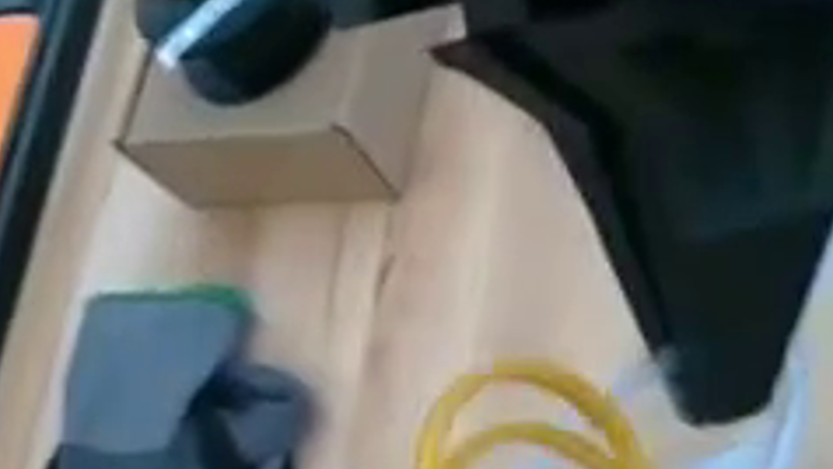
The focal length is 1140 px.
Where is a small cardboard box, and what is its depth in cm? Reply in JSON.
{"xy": [313, 145], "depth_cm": 40.8}
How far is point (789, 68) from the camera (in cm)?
16.1
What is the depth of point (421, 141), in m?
0.439
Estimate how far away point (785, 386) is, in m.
0.338
